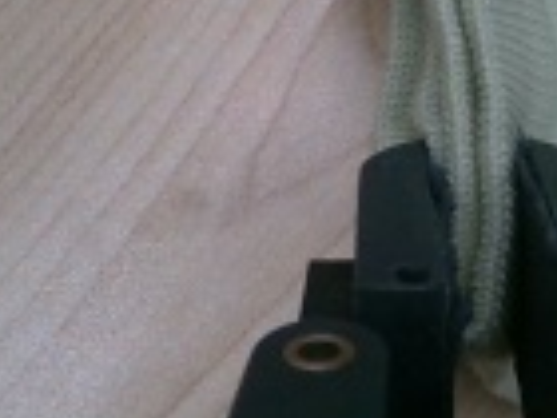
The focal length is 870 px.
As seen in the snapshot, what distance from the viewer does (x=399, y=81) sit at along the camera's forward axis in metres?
0.115

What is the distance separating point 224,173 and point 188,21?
0.023m

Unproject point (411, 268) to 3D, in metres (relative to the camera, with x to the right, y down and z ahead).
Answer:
(0.012, 0.005, 0.079)

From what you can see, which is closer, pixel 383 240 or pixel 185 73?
pixel 383 240

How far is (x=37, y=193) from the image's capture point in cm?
12.5

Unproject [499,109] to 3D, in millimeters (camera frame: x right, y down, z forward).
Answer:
(26, -12, 98)

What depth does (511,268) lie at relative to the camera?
9.5 centimetres

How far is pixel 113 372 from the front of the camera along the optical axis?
0.393 ft

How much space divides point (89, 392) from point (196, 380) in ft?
0.046

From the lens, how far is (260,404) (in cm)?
6.5

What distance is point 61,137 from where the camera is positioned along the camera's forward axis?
126 mm

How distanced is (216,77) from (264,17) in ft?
0.038

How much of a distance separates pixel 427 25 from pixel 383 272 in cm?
4.3

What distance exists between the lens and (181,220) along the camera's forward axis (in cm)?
12.3

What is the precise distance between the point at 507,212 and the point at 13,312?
68 mm

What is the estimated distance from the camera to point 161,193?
0.124 m

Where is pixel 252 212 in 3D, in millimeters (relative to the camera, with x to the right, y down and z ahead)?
(-3, 0, 123)

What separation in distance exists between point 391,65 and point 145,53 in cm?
3.6

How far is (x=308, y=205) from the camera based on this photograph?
0.123 metres
